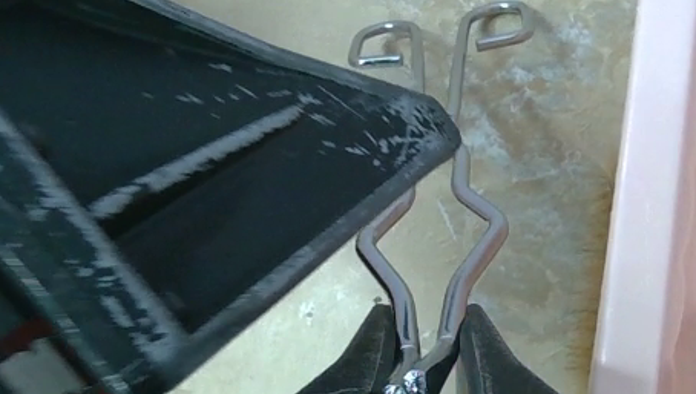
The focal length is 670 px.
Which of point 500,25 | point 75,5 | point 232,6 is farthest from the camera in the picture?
point 232,6

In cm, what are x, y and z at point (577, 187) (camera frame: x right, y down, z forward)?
(9.4, -0.4, 26.4)

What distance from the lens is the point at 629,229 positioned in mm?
120

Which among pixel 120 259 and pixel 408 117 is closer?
pixel 120 259

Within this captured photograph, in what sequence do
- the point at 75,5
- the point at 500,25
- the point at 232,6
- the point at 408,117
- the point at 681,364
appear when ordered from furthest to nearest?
the point at 232,6, the point at 500,25, the point at 681,364, the point at 408,117, the point at 75,5

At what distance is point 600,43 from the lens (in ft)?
0.891

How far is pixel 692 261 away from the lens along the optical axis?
9.40 inches

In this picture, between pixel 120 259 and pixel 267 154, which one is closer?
pixel 120 259

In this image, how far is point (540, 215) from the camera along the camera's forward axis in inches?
10.54

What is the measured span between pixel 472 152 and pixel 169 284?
0.662 feet

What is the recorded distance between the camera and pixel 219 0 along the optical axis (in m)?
0.355

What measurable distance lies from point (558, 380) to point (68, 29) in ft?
0.694

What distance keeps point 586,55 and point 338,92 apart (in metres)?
0.176

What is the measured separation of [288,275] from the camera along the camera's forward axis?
110mm

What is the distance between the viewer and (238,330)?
10.0 centimetres

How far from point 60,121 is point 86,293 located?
32 mm

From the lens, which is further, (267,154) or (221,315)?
(267,154)

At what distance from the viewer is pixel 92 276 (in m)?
0.088

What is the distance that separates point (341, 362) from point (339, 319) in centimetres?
19.0

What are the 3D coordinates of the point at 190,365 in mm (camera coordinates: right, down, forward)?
(-21, 23, 91)

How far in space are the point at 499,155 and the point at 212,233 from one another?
19.1 cm

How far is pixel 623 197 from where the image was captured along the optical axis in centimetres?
12.2

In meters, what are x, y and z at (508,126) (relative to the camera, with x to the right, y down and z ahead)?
(0.069, -0.030, 0.281)
